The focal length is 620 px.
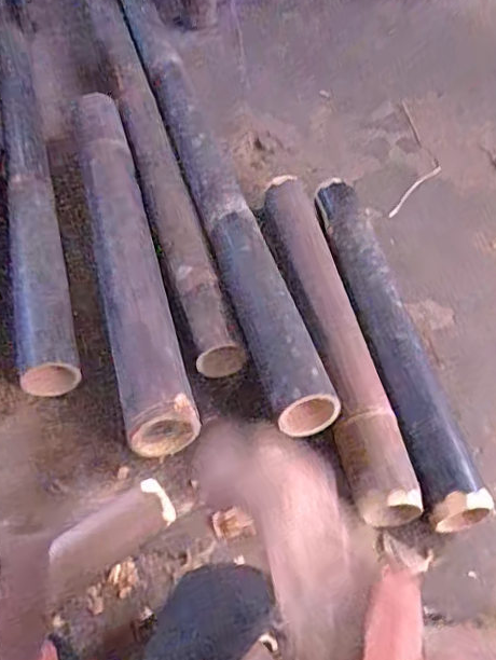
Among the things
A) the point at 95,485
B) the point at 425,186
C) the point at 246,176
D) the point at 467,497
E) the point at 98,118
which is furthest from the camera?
the point at 246,176

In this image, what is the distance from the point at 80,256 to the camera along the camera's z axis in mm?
794

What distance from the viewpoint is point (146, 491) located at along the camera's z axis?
2.130 feet

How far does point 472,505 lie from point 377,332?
0.241 m

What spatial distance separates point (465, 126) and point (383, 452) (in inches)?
32.28

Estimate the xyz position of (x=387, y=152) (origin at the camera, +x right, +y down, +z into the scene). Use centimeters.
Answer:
(26.7, -34.0, 116.7)

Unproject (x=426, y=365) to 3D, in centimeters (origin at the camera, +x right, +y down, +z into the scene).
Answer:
(22.2, 4.3, 76.6)

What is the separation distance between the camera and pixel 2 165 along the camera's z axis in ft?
3.555

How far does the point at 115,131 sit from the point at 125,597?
65.9 cm

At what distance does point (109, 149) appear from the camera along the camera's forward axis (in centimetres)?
100.5

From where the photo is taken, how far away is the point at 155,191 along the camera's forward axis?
0.940 meters

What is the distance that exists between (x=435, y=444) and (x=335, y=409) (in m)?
0.140

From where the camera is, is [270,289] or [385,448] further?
[270,289]

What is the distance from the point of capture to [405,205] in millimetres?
1019

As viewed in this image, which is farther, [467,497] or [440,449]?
[440,449]

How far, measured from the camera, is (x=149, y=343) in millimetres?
743

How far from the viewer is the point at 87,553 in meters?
0.627

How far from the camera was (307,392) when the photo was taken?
67.1 cm

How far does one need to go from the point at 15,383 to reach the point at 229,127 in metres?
0.601

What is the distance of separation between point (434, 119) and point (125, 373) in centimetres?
83.7

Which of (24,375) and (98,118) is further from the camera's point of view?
(98,118)

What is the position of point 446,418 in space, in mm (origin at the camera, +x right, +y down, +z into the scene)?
(240, 107, 743)

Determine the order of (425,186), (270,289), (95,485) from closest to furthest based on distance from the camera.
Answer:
(95,485), (270,289), (425,186)
